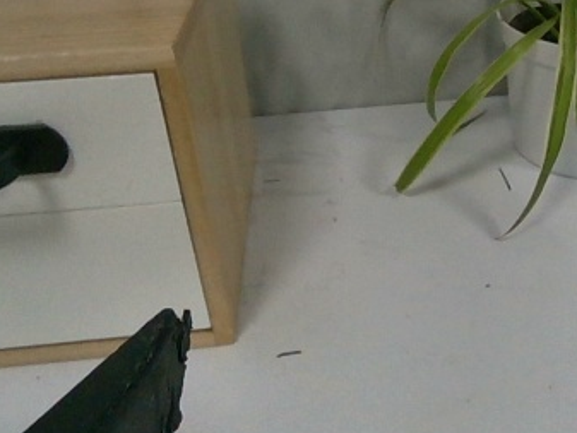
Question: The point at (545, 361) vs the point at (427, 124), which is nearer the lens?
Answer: The point at (545, 361) is nearer.

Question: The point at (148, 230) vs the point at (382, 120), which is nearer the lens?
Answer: The point at (148, 230) is nearer.

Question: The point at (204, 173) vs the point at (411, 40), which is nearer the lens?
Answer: The point at (204, 173) is nearer.

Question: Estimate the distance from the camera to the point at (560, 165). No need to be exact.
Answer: 58 cm or so.

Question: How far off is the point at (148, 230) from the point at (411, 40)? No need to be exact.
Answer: Looks like 38 cm.

